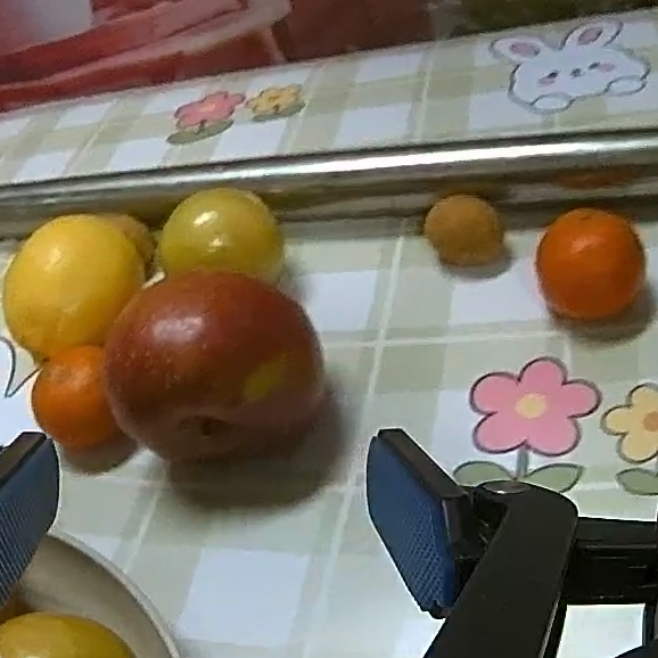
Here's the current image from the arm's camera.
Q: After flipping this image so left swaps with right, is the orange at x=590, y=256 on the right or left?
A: Left
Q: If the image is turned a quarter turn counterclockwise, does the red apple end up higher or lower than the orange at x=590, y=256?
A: Lower
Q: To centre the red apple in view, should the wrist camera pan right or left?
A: Left
